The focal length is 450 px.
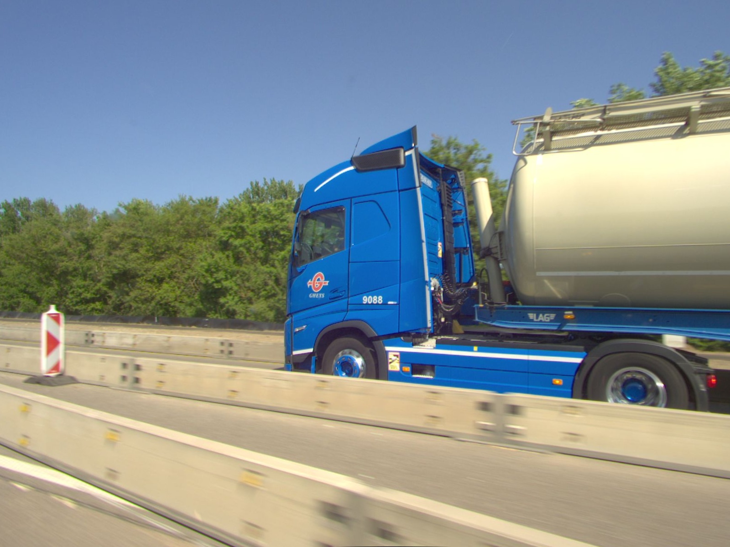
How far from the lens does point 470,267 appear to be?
781cm

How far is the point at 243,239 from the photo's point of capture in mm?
27710

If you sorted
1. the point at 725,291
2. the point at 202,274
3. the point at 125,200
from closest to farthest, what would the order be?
the point at 725,291 → the point at 202,274 → the point at 125,200

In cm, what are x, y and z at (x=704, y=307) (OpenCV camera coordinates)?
(401, 38, 505)

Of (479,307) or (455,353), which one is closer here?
(455,353)

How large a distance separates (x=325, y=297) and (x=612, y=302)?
13.2 ft

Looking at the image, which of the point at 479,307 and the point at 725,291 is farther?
the point at 479,307

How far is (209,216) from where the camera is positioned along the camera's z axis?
3243cm

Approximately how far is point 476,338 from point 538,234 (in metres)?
1.83

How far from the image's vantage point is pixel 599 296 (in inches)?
216

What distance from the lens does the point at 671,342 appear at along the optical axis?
6185 mm

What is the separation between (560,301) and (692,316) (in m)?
1.47

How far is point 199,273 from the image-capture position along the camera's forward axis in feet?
97.4

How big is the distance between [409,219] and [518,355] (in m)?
2.31

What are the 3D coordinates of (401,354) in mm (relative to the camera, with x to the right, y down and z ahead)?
(527, 1104, 6293)

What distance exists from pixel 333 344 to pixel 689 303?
15.3 ft

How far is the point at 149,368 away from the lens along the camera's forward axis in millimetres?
7271

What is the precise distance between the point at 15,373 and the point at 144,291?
22.4 metres

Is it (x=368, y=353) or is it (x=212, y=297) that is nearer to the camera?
(x=368, y=353)

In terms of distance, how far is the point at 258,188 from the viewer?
2792 inches

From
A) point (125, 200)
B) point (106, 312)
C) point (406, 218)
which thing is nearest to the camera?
point (406, 218)

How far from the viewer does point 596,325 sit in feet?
18.1

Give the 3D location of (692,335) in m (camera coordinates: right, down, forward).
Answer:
(3.83, 0.69, 5.00)
